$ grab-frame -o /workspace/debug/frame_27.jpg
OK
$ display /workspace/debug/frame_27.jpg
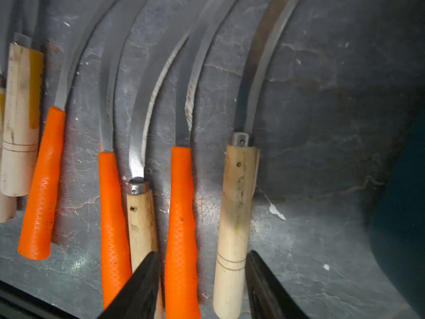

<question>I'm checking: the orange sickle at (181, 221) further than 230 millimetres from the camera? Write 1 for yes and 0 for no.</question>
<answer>0</answer>
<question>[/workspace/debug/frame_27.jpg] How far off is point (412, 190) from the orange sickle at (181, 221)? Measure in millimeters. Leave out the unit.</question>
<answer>137</answer>
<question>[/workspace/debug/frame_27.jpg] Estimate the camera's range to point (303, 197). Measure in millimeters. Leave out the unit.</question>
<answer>137</answer>
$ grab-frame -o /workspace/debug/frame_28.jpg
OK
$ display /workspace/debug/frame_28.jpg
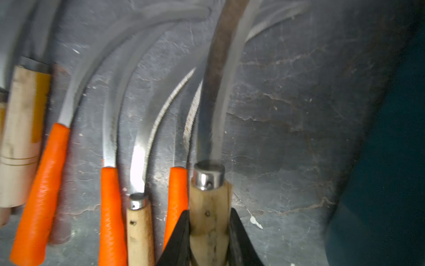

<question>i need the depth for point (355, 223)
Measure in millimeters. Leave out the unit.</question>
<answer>98</answer>
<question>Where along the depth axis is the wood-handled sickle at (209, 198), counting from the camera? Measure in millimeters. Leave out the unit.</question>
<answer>72</answer>
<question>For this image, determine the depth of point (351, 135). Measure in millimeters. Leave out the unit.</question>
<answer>123</answer>
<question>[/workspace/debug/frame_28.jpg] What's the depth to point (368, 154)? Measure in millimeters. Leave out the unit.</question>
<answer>107</answer>
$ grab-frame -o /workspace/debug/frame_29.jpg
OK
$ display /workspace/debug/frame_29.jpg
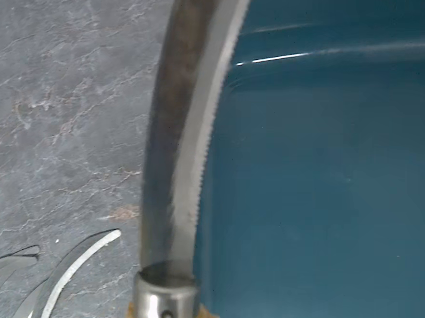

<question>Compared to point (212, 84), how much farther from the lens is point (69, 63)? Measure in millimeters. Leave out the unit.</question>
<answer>222</answer>
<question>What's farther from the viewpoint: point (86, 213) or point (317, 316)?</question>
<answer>point (86, 213)</answer>
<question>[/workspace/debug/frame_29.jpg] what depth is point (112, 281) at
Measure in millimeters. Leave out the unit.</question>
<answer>250</answer>
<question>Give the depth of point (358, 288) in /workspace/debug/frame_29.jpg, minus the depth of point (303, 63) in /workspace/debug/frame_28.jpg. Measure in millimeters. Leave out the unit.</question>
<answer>112</answer>
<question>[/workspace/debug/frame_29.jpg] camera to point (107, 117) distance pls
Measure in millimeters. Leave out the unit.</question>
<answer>281</answer>
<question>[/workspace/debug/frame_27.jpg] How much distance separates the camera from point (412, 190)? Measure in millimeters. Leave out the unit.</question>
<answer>93</answer>
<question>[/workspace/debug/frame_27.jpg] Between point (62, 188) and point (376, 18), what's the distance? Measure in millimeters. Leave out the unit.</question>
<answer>280</answer>
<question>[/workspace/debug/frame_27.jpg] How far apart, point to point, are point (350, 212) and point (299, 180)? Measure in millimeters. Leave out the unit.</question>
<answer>39</answer>
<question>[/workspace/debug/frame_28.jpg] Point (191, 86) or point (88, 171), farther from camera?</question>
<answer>point (88, 171)</answer>
